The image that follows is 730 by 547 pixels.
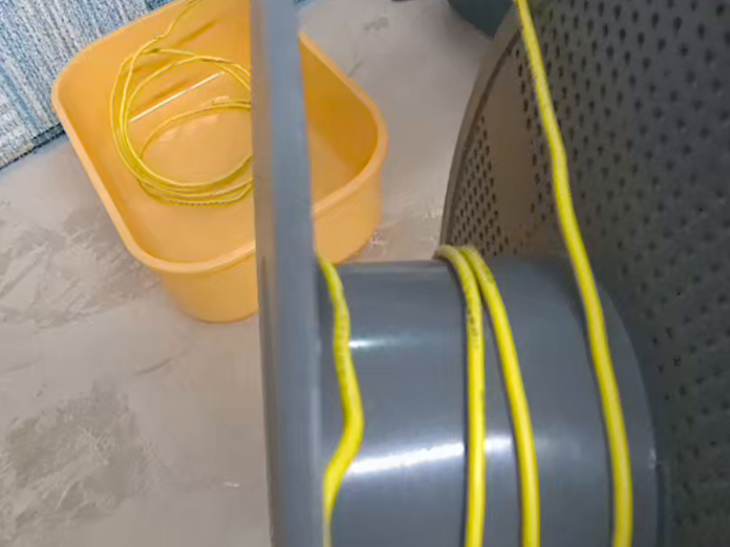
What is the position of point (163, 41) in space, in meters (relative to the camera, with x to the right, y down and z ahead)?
(-0.154, -0.161, 0.532)

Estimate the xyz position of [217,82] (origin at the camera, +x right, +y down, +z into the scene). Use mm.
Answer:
(-119, -139, 561)

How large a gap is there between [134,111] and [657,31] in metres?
0.49

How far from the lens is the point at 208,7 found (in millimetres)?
533

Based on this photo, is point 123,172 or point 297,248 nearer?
point 297,248

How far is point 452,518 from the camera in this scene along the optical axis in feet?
0.35

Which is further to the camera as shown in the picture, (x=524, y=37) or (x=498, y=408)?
(x=524, y=37)

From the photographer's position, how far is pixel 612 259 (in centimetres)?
12.3

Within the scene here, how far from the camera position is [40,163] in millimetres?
543

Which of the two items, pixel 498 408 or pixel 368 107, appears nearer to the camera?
pixel 498 408

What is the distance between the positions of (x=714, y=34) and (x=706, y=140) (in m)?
0.01

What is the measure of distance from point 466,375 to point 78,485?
0.33 meters

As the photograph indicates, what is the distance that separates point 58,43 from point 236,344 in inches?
11.97

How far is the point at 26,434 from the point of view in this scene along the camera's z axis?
395 mm

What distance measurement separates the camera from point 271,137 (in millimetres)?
72

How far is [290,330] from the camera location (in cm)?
6.5

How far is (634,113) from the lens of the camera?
0.12m

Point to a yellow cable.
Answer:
(475,429)
